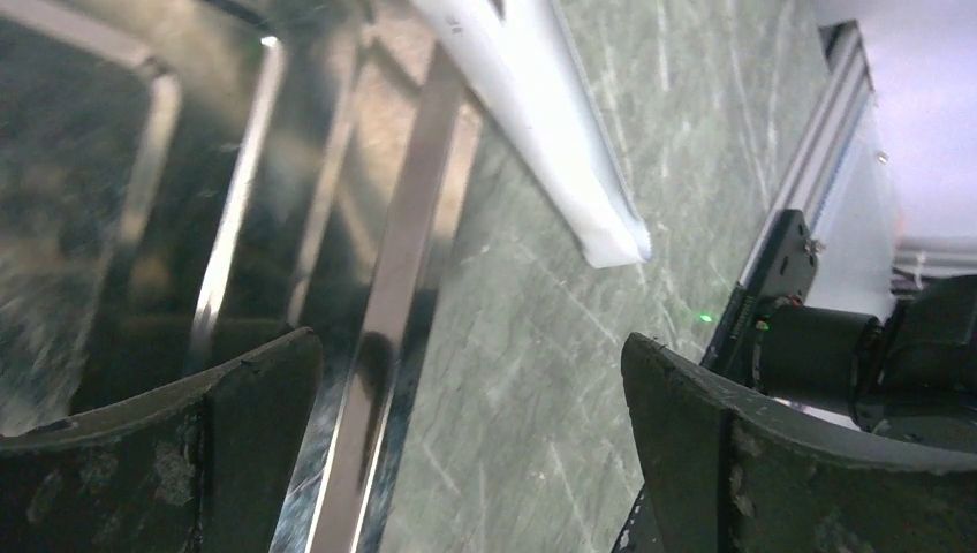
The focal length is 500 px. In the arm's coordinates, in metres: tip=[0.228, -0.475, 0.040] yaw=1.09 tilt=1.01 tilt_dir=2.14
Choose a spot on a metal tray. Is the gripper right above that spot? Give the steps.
Metal tray: pixel (392, 300)
Spot straight below the gripper: (413, 324)
Offset right in the image ≈ -0.008 m
Offset up in the image ≈ 0.009 m
Image right, in the arm's axes = (cos(yaw), sin(yaw)) = (cos(1.09), sin(1.09)) = (0.462, 0.887)
Image up, in the arm's axes = (-sin(yaw), cos(yaw)) = (-0.887, 0.462)
Move = offset right × image right + offset up × image up = -0.008 × (0.462, 0.887) + 0.009 × (-0.887, 0.462) = (-0.012, -0.003) m
Target = tip + move = (0.228, -0.475) + (-0.012, -0.003) = (0.216, -0.478) m
Length of the move = √((-0.012)² + (-0.003)²) = 0.012 m
Lined up (within 0.02 m)? 0.012 < 0.02, so yes
